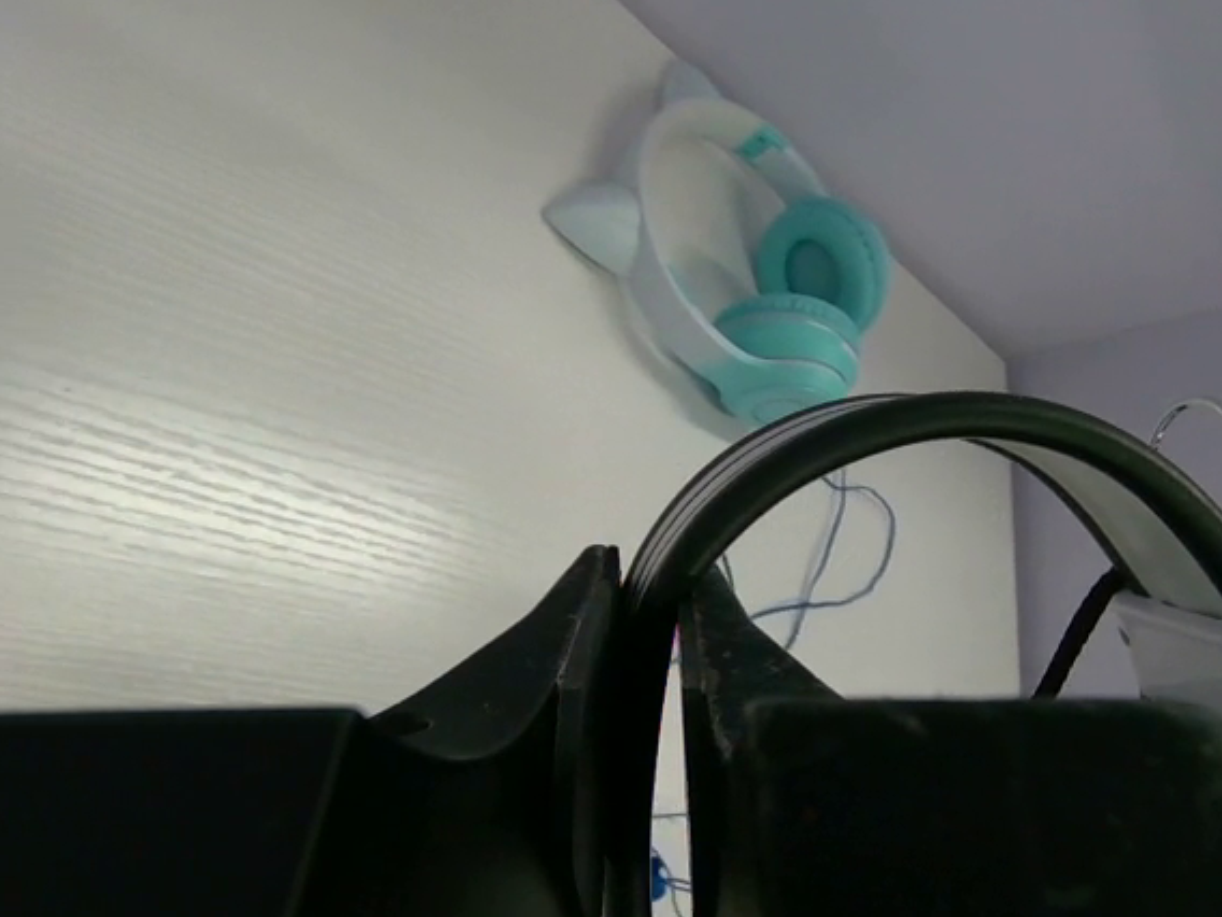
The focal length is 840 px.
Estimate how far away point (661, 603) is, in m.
0.120
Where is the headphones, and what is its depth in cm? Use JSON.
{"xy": [777, 354], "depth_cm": 43.6}
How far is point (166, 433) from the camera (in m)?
0.264
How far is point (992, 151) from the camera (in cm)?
58.2
